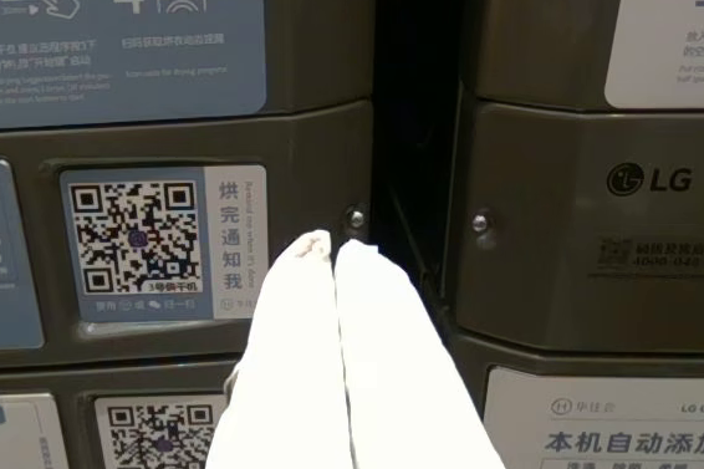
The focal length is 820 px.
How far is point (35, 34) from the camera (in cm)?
35.6
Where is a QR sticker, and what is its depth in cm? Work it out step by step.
Location: (139, 236)
Endpoints: (70, 250), (267, 242)
Apparent size = √((267 - 70)² + (250 - 242)²) = 197 px
Actual size ≈ 10.0 cm
Depth = focal length × actual size / apparent size = 820 × 10.0 / 197 = 41.6 cm
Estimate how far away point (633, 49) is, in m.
0.358
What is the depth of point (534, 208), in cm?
40.7
